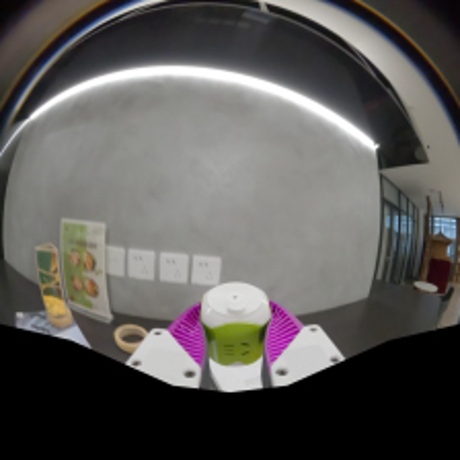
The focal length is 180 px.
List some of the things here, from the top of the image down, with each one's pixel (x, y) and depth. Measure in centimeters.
1. white wall socket: [113, 257]; 47.2 cm
2. white wall socket: [140, 263]; 49.4 cm
3. white wall socket: [173, 267]; 51.9 cm
4. white wall socket: [206, 270]; 54.3 cm
5. tape roll: [124, 329]; 37.5 cm

